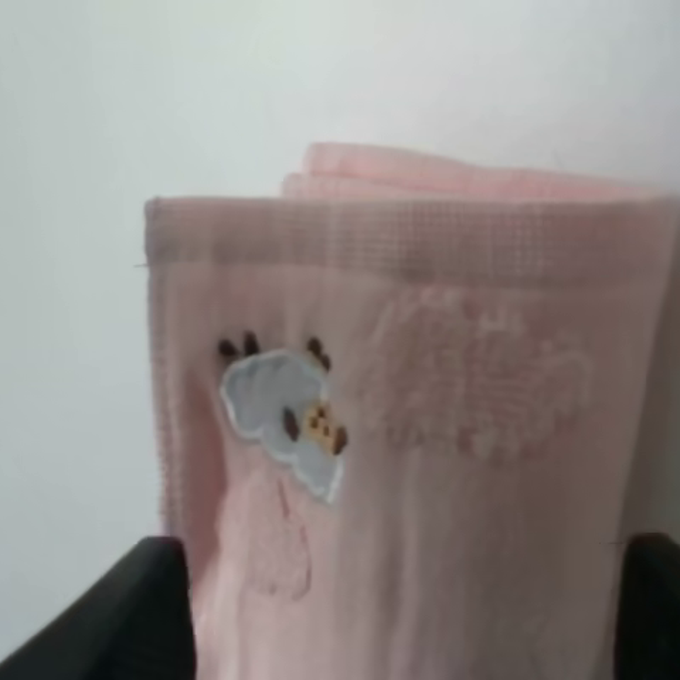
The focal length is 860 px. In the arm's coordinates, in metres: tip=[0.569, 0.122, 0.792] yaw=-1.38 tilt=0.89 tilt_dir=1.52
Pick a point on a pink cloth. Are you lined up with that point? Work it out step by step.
Pink cloth: at (482, 329)
Going straight down, the gripper lands at: (580, 483)
Offset right in the image ~ -0.013 m
Offset up in the image ~ 0.027 m
Image right, in the arm's axes = (cos(yaw), sin(yaw)) = (cos(-1.38), sin(-1.38)) = (0.190, -0.982)
Image up, in the arm's axes = (-sin(yaw), cos(yaw)) = (0.982, 0.190)
Move = offset right * image right + offset up * image up = -0.013 * (0.190, -0.982) + 0.027 * (0.982, 0.190) = (0.024, 0.018) m
New position = tip + move = (0.569, 0.122) + (0.024, 0.018) = (0.593, 0.140) m
Distance to move = sqrt(0.024**2 + 0.018**2) = 0.030 m
Lined up (within 0.02 m)? 0.030 >= 0.02, so no
